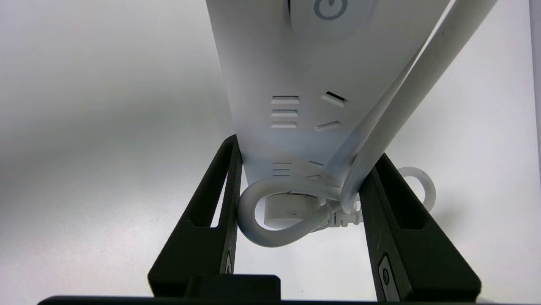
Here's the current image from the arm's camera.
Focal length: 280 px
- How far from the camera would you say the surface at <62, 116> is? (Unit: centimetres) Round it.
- 21 cm
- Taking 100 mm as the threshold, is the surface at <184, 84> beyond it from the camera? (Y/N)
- Y
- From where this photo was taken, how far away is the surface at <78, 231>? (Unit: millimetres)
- 223 mm
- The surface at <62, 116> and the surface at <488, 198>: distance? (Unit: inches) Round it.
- 17 in
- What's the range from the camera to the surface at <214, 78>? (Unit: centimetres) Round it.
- 23 cm
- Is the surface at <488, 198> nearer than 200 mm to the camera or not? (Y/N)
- N
